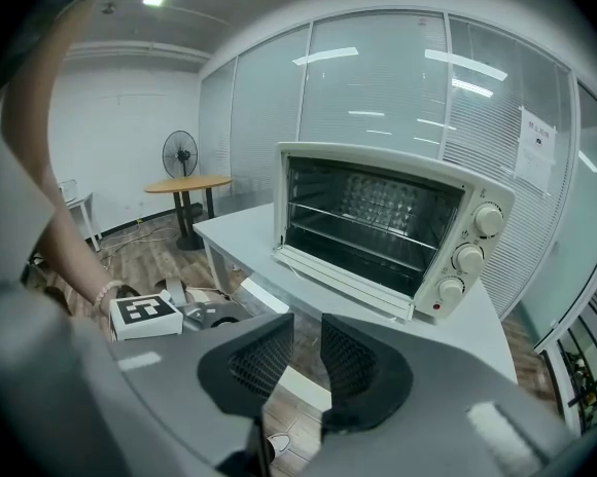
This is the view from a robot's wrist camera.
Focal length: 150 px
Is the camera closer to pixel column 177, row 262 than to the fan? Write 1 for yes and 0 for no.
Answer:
1
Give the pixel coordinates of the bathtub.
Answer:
not in frame
